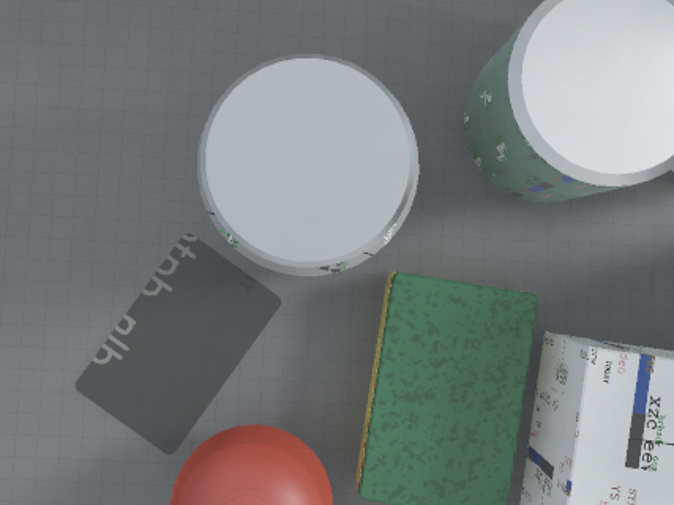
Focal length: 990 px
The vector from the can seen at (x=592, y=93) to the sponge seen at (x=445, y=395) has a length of 0.145 m.
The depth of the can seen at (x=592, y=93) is 0.339 m.
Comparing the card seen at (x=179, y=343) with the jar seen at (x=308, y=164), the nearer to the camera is the jar.
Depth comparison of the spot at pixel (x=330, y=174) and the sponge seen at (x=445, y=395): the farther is the sponge seen at (x=445, y=395).
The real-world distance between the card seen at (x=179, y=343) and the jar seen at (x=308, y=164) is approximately 0.149 m.
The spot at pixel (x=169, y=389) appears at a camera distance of 0.444 m.
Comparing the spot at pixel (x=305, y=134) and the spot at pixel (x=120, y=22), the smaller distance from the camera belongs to the spot at pixel (x=305, y=134).
